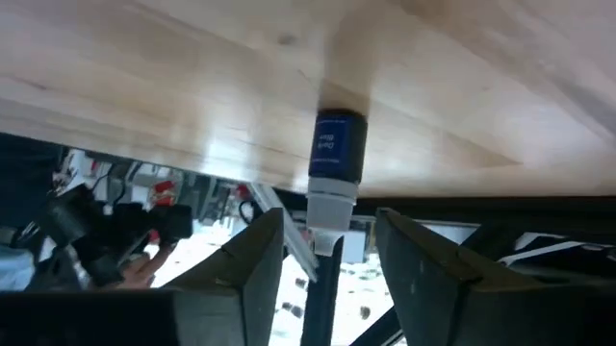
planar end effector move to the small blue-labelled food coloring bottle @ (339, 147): Right: 0.00 meters, up: 0.03 meters
